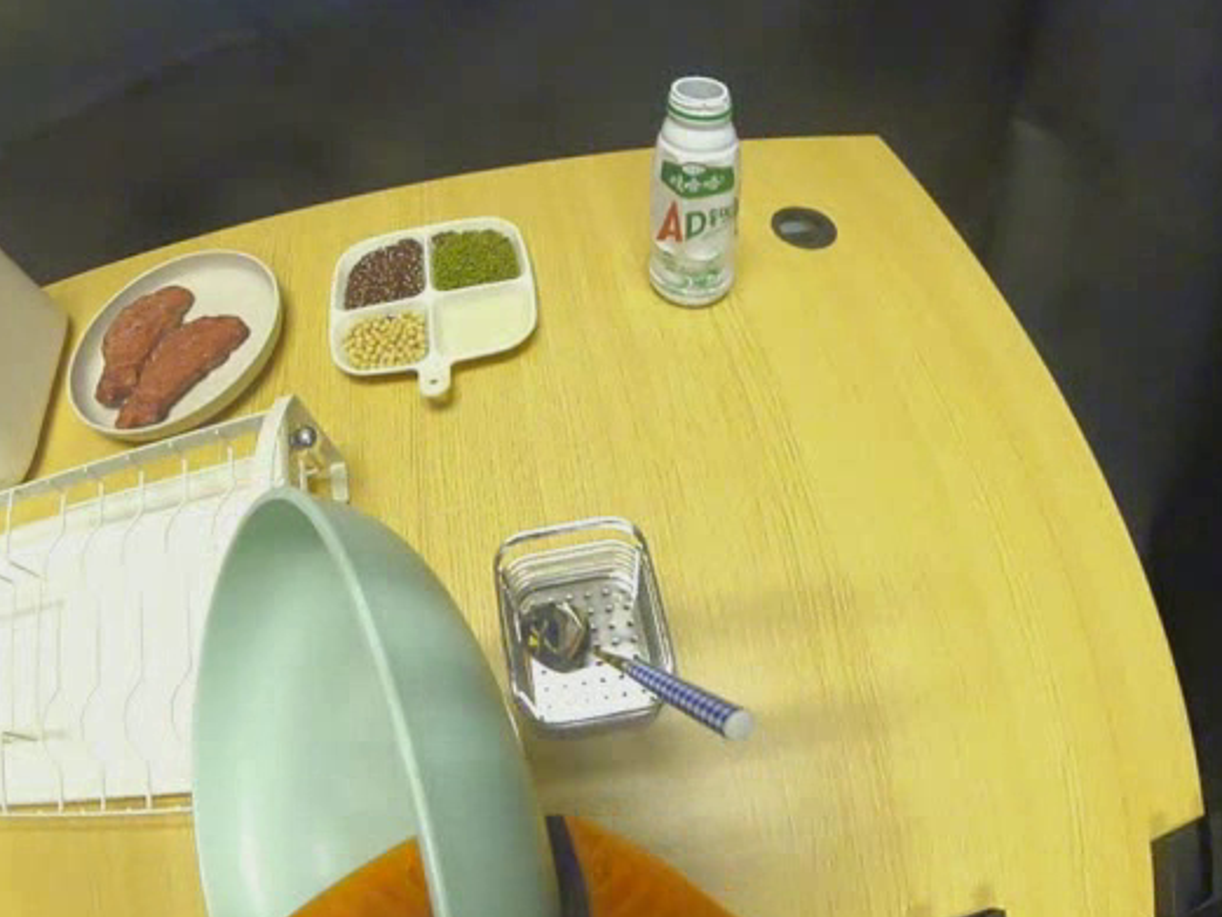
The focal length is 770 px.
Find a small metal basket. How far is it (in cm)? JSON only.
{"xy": [599, 601], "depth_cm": 39.7}
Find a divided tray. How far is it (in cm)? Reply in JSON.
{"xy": [428, 301], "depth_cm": 52.9}
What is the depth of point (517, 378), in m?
0.505
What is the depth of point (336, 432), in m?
0.506
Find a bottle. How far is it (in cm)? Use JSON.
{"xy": [697, 198], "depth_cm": 41.3}
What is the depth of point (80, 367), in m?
0.558
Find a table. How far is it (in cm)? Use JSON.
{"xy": [922, 594], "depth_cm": 41.1}
